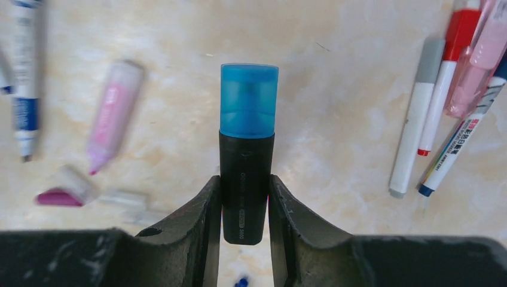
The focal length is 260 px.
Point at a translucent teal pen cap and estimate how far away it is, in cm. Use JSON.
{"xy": [249, 86], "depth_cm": 11.0}
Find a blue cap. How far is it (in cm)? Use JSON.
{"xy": [425, 191], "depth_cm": 20.7}
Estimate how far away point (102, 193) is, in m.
0.237
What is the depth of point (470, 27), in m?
0.174
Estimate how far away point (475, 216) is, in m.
0.219
